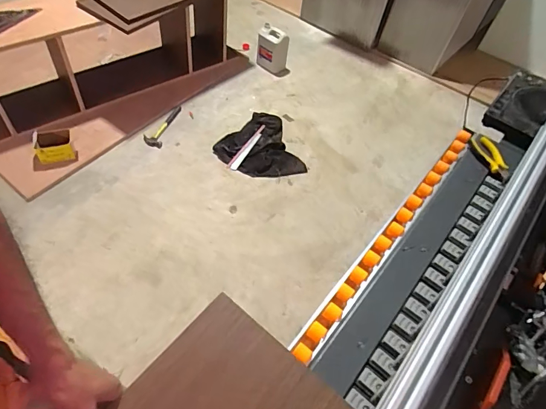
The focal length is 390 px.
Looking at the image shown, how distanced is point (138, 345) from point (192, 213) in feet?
1.829

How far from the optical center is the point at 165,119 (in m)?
1.946

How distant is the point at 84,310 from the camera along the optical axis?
4.504 ft

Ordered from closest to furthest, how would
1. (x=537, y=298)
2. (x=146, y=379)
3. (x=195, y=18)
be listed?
(x=146, y=379) → (x=537, y=298) → (x=195, y=18)

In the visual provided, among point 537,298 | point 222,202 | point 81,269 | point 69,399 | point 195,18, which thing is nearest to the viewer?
point 69,399

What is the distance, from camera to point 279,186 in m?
1.765

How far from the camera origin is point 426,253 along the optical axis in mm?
748

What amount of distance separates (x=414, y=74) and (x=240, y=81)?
3.361ft

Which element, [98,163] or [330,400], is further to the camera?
[98,163]

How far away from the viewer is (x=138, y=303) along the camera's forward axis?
141.9cm

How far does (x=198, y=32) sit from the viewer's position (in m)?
2.218

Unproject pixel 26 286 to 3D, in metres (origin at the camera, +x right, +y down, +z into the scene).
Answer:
(-0.281, 0.092, 0.433)

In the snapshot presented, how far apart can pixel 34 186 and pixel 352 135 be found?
5.006 feet

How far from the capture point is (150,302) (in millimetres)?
1425

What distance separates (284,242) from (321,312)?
911 millimetres

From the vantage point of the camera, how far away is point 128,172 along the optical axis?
1.724 m

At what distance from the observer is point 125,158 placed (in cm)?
176.5

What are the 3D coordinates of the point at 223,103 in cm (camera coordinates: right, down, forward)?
(-26.9, -54.8, 205.8)

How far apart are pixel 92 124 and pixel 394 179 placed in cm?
145.9

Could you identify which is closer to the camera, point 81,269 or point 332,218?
point 81,269

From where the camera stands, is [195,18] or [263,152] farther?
[195,18]

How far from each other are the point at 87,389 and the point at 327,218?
1.350 m

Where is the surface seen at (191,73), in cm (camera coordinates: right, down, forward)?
(-45.8, -73.5, 212.2)
